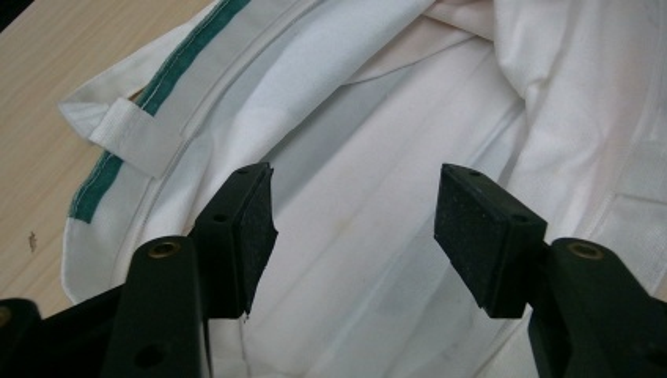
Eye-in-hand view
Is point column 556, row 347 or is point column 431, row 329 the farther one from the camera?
Point column 431, row 329
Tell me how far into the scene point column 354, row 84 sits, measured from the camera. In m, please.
0.227m
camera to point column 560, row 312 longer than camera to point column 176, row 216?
No
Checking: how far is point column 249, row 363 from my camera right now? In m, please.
0.184m
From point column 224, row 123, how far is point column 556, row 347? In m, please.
0.178m
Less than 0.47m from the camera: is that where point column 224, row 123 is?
Yes
